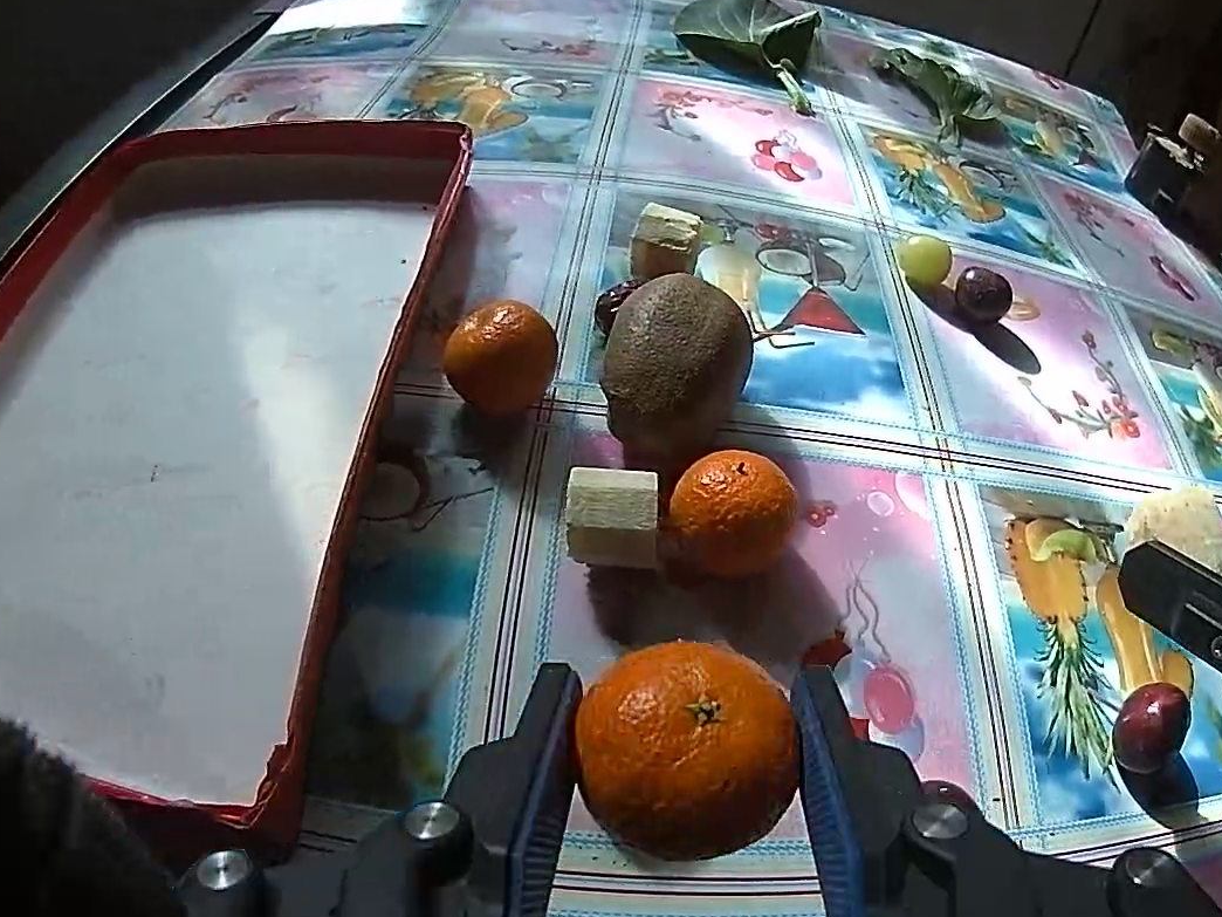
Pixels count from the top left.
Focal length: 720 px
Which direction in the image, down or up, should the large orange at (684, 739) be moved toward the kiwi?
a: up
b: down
a: up
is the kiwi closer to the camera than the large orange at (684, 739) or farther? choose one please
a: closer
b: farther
b: farther
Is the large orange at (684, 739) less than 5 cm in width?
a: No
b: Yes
b: Yes
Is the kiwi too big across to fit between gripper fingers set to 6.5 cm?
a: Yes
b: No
b: No
